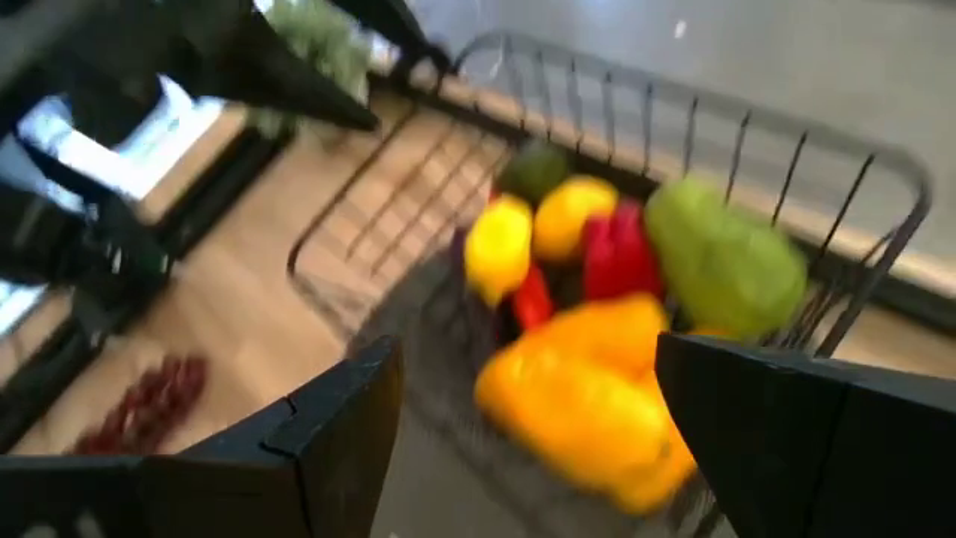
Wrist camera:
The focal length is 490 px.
Prompt: Swinging the camera left or right would put the basket near (646, 129) closer to the centre of view. Which is it?
Response: Right.

Prompt: To get the basket near (646, 129) out of the picture by the longest sideways route, do I slide it right or left?
Response: Left.

